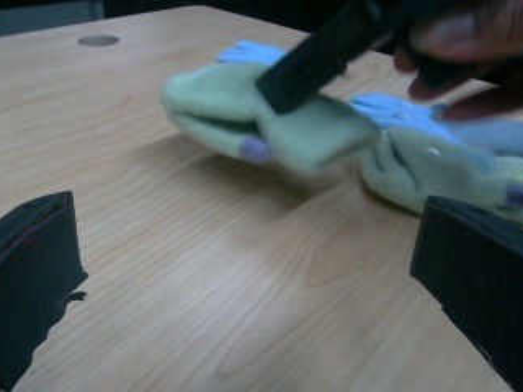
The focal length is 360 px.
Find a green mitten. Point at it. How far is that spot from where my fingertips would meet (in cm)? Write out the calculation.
Where the fingertips would meet: at (242, 219), depth ~ 11.4 cm
Green mitten: at (216, 105), depth ~ 19.4 cm
Forward = object depth - fingertip depth = 19.4 - 11.4 = 8.0 cm
Right of the fingertips ~ -0.7 cm
Down from the fingertips ~ -5.7 cm
Distance = sqrt(forward**2 + right**2 + down**2) = sqrt(8.0**2 + (-0.7)**2 + (-5.7)**2) = 9.8 cm
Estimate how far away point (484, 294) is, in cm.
6.9
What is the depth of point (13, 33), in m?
1.413
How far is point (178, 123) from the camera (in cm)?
20.9
